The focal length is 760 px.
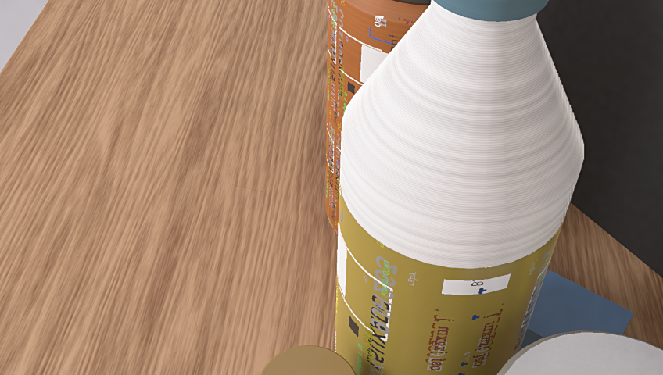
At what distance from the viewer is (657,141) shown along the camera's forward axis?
0.325 metres

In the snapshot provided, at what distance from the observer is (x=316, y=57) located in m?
0.473

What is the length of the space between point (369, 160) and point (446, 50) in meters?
0.036

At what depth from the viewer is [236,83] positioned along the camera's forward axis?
1.487ft

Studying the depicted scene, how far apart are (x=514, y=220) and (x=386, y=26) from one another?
9.9 cm

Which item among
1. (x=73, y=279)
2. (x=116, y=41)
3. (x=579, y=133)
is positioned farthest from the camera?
(x=116, y=41)

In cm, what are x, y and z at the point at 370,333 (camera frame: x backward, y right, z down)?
(-24.6, 1.3, 4.7)

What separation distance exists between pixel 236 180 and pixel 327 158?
69mm

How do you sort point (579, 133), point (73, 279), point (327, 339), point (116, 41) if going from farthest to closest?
1. point (116, 41)
2. point (73, 279)
3. point (327, 339)
4. point (579, 133)

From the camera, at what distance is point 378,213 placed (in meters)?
0.207

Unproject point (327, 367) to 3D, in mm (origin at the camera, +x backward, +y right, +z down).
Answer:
(-247, -1, 59)

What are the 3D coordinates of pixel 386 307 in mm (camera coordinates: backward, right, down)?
(-230, 17, 36)

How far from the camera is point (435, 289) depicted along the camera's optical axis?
215 millimetres

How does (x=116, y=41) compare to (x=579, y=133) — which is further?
(x=116, y=41)

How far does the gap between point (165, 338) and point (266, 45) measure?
221mm

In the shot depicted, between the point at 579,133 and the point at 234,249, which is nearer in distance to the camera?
the point at 579,133

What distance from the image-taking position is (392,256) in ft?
0.700

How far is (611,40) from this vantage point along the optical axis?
12.77 inches

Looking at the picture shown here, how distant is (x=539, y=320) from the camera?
315 millimetres

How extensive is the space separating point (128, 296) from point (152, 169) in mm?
83

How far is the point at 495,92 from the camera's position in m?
0.184

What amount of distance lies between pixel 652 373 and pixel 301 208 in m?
0.207
